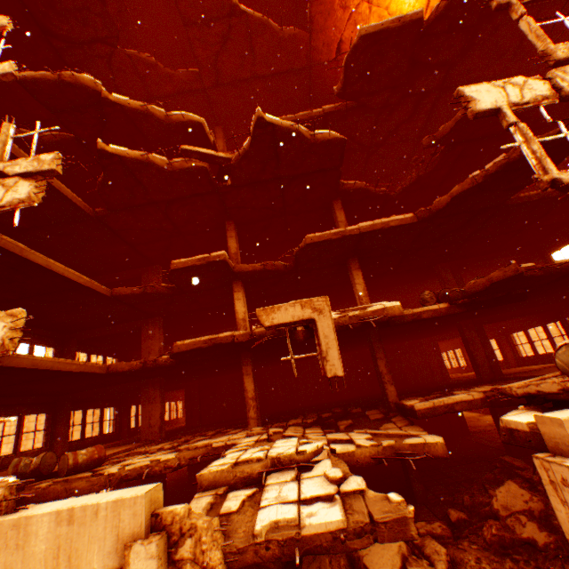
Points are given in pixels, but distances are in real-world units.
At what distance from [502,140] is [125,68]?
51.7 ft

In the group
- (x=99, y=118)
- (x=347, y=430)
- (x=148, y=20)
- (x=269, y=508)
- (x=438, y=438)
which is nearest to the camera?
(x=269, y=508)

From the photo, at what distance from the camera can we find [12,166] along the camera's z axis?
5637mm

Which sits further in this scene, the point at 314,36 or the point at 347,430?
the point at 314,36

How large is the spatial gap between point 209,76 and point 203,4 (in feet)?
8.39

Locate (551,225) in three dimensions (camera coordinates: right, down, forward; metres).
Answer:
(11.67, -2.58, 12.43)

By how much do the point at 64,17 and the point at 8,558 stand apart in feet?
50.4

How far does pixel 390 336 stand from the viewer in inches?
571

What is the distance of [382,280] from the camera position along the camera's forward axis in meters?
15.5

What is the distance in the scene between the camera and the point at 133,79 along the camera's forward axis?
491 inches

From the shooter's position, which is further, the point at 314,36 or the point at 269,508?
the point at 314,36

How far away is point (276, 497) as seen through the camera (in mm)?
3982

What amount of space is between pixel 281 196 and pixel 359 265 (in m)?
4.66

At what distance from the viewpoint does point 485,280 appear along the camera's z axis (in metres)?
7.90

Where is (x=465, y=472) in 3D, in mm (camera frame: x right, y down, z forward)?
(6816, 7084, 10719)

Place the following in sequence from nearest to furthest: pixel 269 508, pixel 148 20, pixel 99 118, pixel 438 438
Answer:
1. pixel 269 508
2. pixel 438 438
3. pixel 99 118
4. pixel 148 20

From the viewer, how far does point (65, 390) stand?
12.6m

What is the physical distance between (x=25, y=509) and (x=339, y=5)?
16.8 metres

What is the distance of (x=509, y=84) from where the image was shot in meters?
5.37

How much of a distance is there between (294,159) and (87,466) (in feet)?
36.7

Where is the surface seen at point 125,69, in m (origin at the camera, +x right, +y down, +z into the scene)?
(-6.73, -9.10, 12.06)

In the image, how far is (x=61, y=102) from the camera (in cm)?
962

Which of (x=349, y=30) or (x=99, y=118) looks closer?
(x=99, y=118)
